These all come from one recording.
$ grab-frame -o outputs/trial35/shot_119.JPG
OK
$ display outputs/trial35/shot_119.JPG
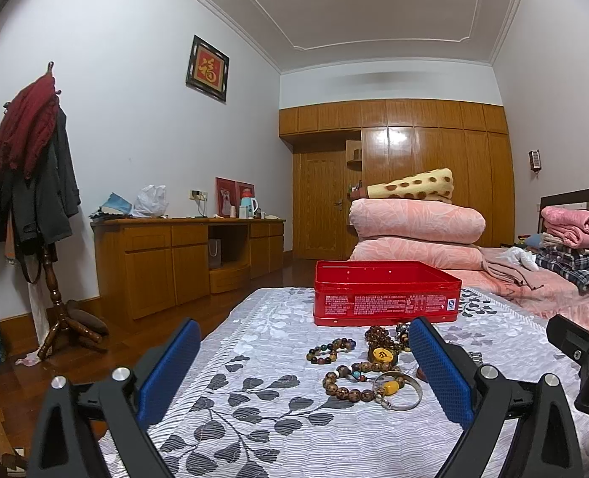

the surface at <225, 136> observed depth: 2.74 m
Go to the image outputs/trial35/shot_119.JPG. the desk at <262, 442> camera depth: 0.14 m
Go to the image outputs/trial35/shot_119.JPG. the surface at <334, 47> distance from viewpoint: 3.06 m
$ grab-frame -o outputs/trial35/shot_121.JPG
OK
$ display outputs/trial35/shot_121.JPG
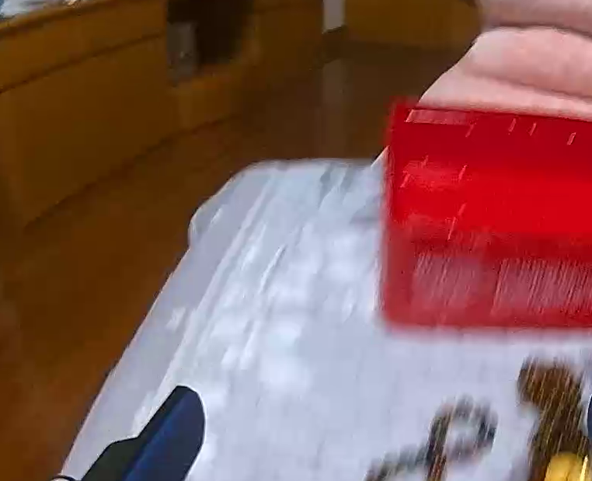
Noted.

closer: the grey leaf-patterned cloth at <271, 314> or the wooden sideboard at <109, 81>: The grey leaf-patterned cloth
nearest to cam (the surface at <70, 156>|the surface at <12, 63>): The surface at <12, 63>
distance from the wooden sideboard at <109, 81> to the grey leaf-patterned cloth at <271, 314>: 1.49 m
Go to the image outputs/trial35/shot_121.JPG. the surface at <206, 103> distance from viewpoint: 1.95 m
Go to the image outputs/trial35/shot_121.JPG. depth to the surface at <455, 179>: 0.42 m
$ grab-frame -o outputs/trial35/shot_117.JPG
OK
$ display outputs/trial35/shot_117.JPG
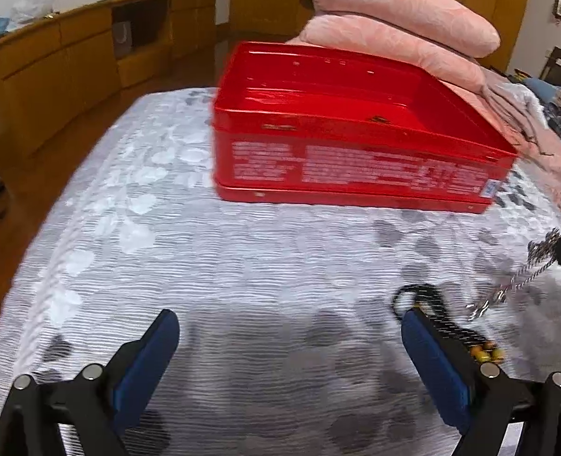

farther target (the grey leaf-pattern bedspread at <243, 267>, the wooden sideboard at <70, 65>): The wooden sideboard
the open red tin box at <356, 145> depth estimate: 0.17 m
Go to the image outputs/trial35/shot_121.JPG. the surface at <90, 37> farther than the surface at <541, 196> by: 0.98 m
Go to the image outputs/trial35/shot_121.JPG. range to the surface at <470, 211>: 0.37 m
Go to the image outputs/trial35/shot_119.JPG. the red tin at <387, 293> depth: 0.36 m
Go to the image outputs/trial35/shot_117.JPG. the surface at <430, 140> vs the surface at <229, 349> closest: The surface at <229, 349>
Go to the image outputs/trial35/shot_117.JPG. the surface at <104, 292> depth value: 0.14 m
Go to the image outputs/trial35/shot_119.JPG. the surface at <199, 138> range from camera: 2.36 m
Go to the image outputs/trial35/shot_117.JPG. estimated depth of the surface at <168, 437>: 0.10 m
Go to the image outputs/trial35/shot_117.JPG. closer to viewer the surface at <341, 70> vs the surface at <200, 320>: The surface at <200, 320>
